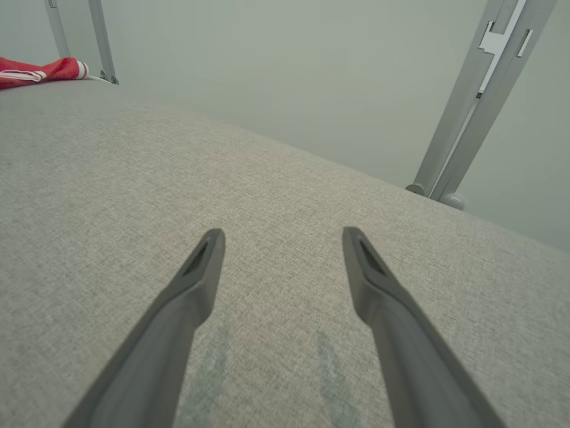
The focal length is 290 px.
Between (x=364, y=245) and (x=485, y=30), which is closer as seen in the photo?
(x=364, y=245)

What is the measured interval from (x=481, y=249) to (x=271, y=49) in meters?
0.545

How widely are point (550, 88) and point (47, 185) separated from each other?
0.595 metres

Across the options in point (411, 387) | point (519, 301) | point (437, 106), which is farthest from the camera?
point (437, 106)

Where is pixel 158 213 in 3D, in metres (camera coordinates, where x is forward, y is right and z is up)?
(0.196, -0.086, 0.000)

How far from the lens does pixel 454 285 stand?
0.594 ft

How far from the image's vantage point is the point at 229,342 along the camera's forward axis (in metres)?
0.132

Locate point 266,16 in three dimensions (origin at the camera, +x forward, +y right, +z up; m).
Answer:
(0.563, -0.035, 0.386)

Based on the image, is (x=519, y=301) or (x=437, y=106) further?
(x=437, y=106)

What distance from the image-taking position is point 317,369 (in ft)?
0.421

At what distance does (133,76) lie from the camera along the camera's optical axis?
0.876 m

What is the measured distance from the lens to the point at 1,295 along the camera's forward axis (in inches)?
5.33

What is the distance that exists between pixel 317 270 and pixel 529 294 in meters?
0.137

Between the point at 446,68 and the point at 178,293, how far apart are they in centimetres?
52.5

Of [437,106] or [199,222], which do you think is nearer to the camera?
[199,222]

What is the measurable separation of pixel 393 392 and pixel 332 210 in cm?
16.9

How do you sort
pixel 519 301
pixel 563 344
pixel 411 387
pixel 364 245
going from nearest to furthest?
pixel 411 387 < pixel 364 245 < pixel 563 344 < pixel 519 301

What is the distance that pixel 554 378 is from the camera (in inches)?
5.55

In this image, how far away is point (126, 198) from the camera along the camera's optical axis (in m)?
0.205

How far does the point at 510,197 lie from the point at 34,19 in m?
1.156

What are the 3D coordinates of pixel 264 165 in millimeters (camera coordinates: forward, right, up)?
(275, -20, 45)

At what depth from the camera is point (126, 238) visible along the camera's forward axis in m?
0.174

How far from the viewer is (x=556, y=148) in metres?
0.428
